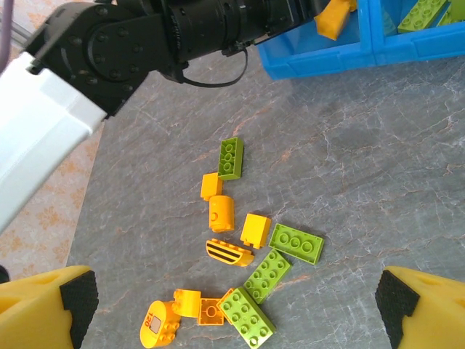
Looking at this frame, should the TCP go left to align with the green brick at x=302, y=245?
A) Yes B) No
B
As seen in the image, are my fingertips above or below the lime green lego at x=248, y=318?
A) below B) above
B
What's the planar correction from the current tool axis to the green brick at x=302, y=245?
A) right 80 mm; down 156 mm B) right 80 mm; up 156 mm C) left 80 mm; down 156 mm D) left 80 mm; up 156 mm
A
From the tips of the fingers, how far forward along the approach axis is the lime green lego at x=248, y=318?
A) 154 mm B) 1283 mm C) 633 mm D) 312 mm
A
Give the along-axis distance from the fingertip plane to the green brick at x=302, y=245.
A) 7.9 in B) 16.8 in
A
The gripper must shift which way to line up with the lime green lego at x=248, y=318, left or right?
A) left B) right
B
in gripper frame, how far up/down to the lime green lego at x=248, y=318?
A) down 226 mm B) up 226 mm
A
